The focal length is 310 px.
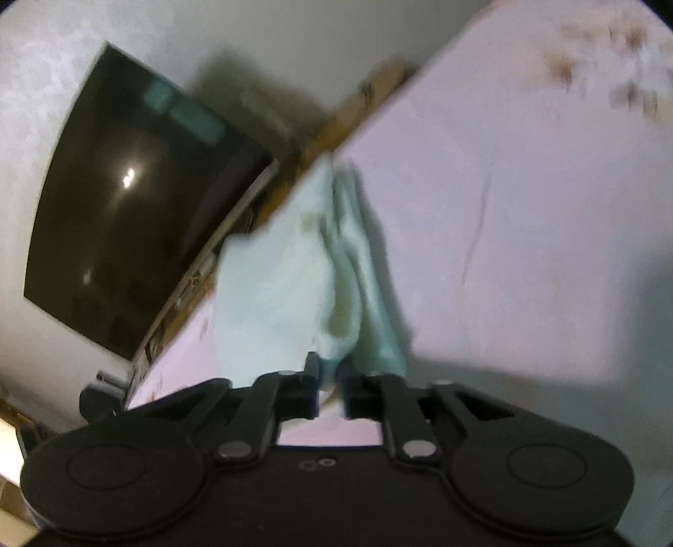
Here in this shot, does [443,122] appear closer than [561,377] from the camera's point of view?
No

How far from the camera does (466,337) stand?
131mm

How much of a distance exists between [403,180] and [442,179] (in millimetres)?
43

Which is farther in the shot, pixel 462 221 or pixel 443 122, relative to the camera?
pixel 443 122

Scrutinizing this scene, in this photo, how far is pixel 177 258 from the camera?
965 millimetres

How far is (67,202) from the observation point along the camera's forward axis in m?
0.75

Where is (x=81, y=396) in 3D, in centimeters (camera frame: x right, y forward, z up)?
(-192.9, 176.0, -85.2)

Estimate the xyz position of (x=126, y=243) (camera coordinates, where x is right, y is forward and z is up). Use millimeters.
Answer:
(-687, 896, 144)

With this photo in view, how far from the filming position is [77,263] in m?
0.90

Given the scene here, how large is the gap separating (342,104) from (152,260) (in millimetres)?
834

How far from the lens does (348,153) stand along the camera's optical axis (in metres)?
0.37

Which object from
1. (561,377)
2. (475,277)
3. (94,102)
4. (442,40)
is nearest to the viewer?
(561,377)

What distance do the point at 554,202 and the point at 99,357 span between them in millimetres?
2216

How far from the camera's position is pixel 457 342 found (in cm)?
13.3

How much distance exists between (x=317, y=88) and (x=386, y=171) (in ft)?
2.83

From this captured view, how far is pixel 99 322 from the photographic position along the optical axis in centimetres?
108.0

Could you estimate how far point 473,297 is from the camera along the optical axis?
5.44 inches

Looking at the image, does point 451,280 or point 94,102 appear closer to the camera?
point 451,280

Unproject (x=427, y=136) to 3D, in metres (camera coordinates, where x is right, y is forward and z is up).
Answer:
(0.087, 0.249, 0.134)

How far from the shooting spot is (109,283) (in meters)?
0.98

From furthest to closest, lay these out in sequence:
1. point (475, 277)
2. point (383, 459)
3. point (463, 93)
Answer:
1. point (463, 93)
2. point (475, 277)
3. point (383, 459)

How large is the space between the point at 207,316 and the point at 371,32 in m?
1.01

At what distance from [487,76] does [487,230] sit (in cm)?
19.7
